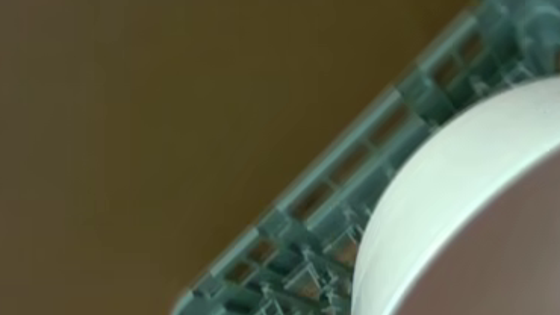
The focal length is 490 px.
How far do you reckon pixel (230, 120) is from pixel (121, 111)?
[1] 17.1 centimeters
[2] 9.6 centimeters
[2] 9.6 centimeters
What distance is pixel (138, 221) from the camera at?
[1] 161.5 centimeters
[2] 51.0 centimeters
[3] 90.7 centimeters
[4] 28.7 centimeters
[2] 51.0 centimeters
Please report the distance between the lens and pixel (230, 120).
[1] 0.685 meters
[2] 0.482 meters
[2] 0.482 meters
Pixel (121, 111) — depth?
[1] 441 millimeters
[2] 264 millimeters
[1] 441 millimeters
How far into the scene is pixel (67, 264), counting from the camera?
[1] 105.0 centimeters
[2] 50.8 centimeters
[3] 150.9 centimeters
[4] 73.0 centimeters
[2] 50.8 centimeters
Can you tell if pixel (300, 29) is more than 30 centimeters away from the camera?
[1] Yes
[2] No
[1] Yes
